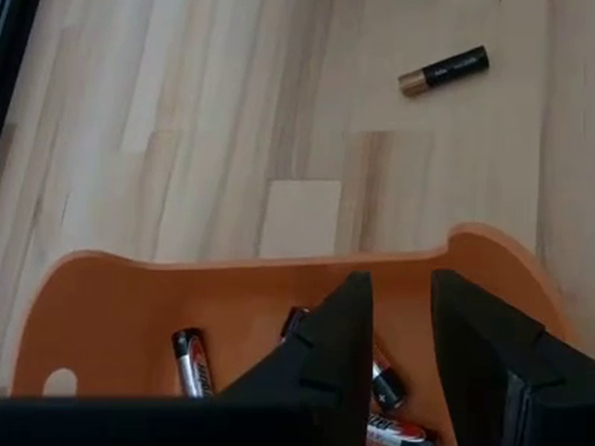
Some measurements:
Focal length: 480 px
the orange tray at x=139, y=309 lateral offset from jaws (meters; use signs: + is left)	0.110
Vertical direction from the gripper axis to the orange tray at x=139, y=309 in wrist view	down
remaining TCP advance to the orange tray at x=139, y=309 (meters)	0.100
